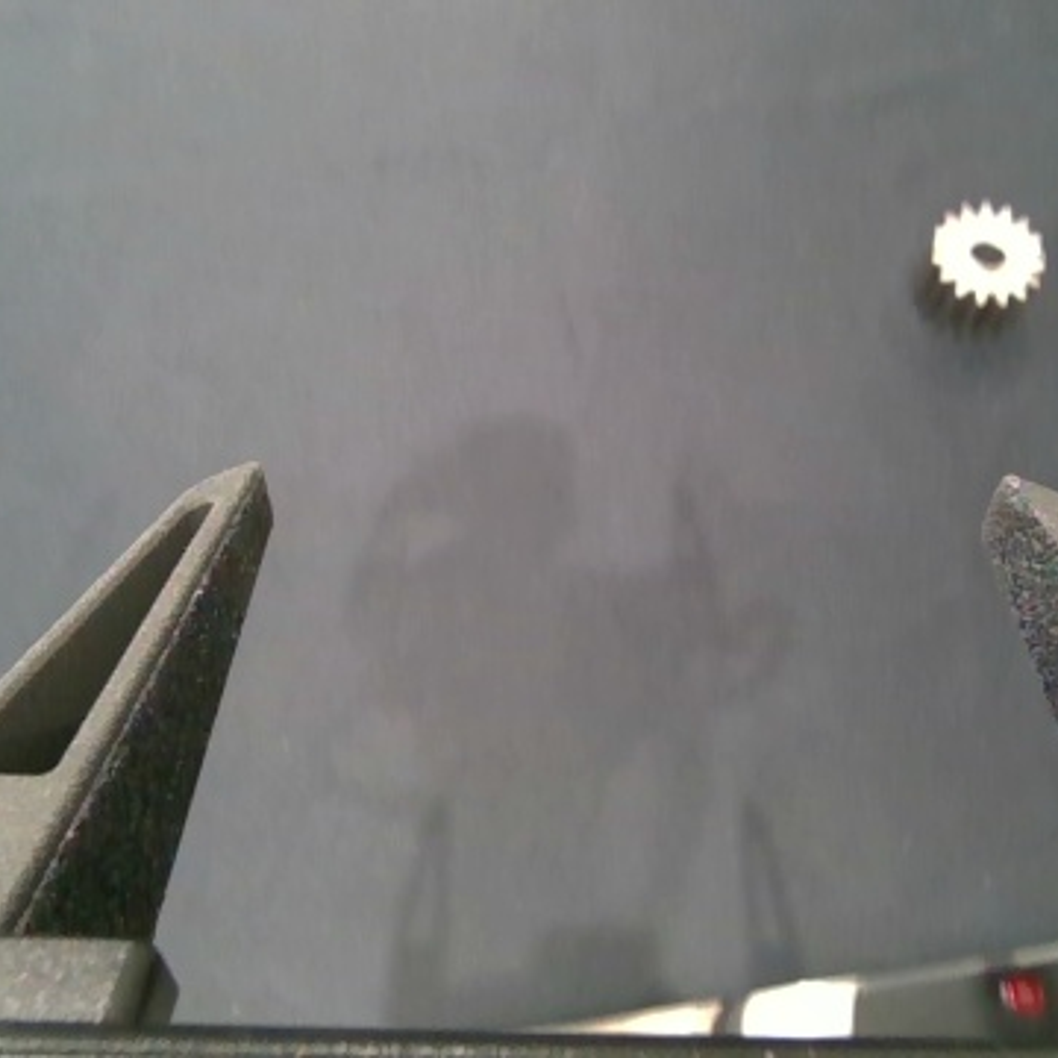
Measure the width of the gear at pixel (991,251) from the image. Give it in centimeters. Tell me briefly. The breadth of the gear at pixel (991,251) is about 4.0 centimeters.
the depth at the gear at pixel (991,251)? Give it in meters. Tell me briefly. The distance between the lens and the gear at pixel (991,251) is 0.367 meters.
